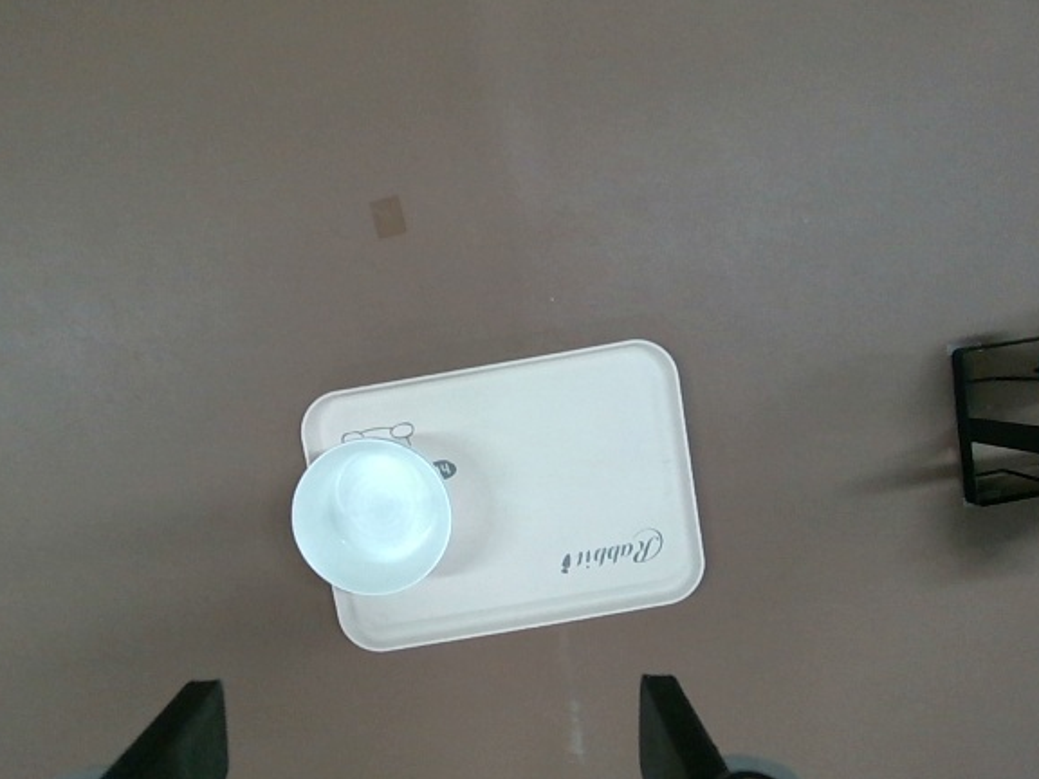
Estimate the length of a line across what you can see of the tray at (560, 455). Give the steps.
True span ≈ 21.9 cm
Edges: (483, 368), (527, 625)
Span in pixels = √((527 - 483)² + (625 - 368)²) = 261 px
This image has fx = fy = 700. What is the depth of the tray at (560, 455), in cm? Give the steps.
Depth = focal length · true span / span in pixels = 700 · 21.9 / 261 = 58.7 cm
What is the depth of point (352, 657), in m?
0.59
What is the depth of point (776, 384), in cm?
56.6
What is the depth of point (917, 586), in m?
0.58
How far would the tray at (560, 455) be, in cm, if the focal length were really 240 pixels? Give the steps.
Depth = focal length · true span / span in pixels = 240 · 21.9 / 261 = 20.1 cm
